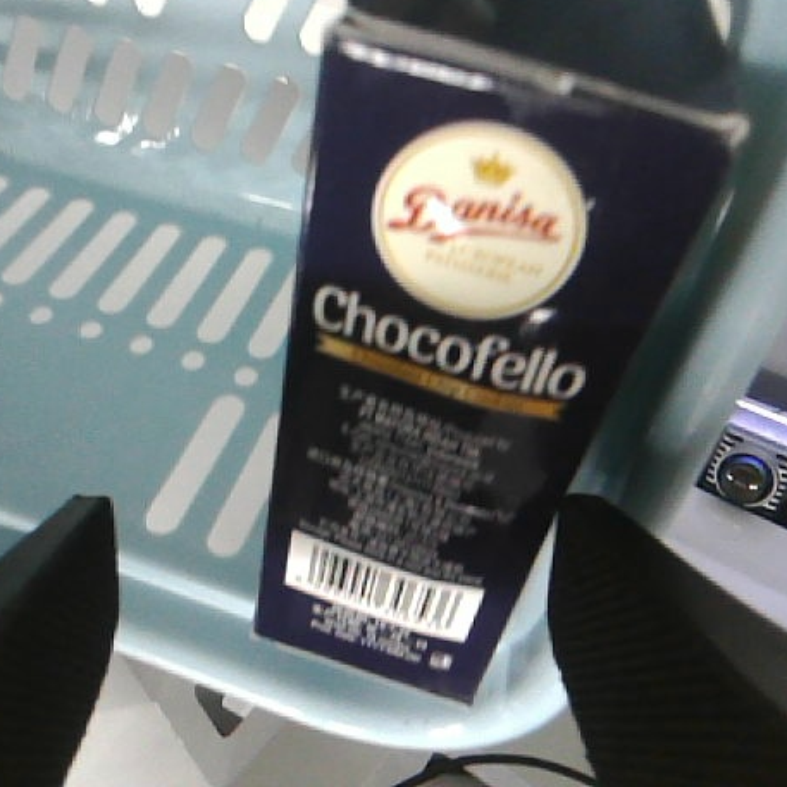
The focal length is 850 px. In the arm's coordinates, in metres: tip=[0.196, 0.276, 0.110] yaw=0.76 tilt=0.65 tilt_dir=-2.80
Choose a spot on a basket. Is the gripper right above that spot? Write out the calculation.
Basket: at (43, 357)
Spot straight below the gripper: (353, 553)
Offset right in the image ≈ -0.154 m
Offset up in the image ≈ 0.009 m
Image right, in the arm's axes = (cos(yaw), sin(yaw)) = (cos(0.76), sin(0.76)) = (0.725, 0.689)
Image up, in the arm's axes = (-sin(yaw), cos(yaw)) = (-0.689, 0.725)
Move = offset right × image right + offset up × image up = -0.154 × (0.725, 0.689) + 0.009 × (-0.689, 0.725) = (-0.118, -0.100) m
Target = tip + move = (0.196, 0.276) + (-0.118, -0.100) = (0.078, 0.176) m
Distance to move = √((-0.118)² + (-0.100)²) = 0.155 m
Lined up (within 0.02 m)? 0.155 ≥ 0.02, so no
